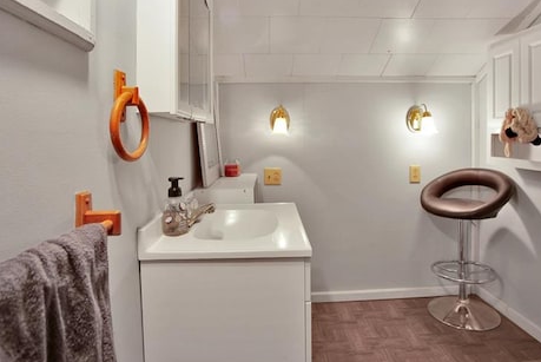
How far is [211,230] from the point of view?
62.6 inches

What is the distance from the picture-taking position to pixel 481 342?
212 centimetres

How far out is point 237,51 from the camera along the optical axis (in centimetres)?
215

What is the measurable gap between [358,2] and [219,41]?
85 cm

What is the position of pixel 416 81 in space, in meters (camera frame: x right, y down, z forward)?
(1.08, -0.73, 2.47)

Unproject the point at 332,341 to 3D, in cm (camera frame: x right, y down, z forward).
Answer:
(38, 96, 216)

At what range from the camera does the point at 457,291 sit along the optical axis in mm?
2706

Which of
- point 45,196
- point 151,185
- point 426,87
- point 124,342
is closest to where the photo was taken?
point 45,196

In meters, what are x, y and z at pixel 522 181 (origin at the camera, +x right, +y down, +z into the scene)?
(1.59, -0.01, 2.15)

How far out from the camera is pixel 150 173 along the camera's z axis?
1247mm

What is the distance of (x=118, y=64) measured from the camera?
0.96 m

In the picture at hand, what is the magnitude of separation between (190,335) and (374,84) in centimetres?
204

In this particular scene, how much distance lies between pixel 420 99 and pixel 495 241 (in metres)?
1.12

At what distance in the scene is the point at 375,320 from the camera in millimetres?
2382

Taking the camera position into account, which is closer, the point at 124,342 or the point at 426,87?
the point at 124,342

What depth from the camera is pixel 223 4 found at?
1.81 meters

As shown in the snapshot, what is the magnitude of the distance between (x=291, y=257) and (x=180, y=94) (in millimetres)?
665

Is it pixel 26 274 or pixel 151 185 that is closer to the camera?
pixel 26 274

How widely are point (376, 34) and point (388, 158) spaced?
3.00 ft

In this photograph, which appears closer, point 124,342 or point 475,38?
point 124,342

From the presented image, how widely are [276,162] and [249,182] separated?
45 centimetres

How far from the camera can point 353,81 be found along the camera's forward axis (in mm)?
2438

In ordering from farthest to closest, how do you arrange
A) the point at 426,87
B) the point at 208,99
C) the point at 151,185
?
the point at 426,87 > the point at 208,99 > the point at 151,185
